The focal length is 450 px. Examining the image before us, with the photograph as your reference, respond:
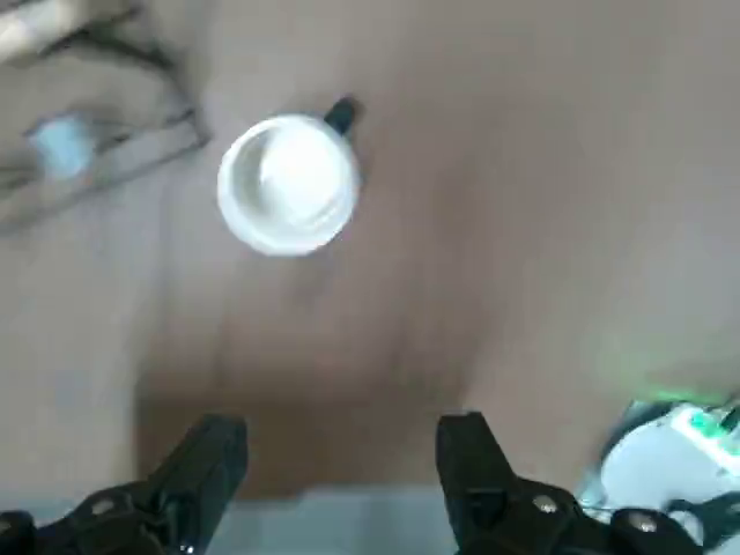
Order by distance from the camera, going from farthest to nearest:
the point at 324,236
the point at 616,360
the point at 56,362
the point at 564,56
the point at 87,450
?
the point at 616,360 > the point at 87,450 > the point at 56,362 > the point at 564,56 > the point at 324,236

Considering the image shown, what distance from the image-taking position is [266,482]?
1.659 feet

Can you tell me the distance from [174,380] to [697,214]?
57.2 centimetres

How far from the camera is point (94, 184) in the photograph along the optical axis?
0.376 meters

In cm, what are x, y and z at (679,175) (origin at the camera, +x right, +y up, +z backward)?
(31.2, 10.9, -45.2)

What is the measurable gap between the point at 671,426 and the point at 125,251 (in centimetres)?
64.1

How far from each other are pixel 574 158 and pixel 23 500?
2.171ft

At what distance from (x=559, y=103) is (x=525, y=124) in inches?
1.41

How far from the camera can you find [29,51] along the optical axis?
13.33 inches

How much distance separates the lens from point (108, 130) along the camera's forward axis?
0.364m

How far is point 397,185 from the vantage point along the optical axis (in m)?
0.414

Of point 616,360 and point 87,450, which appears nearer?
point 87,450

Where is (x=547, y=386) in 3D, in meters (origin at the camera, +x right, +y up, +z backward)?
(0.202, -0.122, -0.519)

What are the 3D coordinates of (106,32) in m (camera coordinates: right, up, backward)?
(-0.205, 0.192, -0.341)

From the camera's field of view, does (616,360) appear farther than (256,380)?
Yes

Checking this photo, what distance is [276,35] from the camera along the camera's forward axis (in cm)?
35.9

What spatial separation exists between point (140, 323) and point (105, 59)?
22.7 cm

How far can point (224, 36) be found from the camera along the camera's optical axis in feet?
1.160

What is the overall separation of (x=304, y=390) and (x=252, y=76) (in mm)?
304

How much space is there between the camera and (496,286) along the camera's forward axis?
1.523 ft

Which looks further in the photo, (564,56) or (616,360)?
(616,360)

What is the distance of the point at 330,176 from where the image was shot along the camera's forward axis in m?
0.396

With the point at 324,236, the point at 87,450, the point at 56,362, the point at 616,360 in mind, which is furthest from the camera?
the point at 616,360
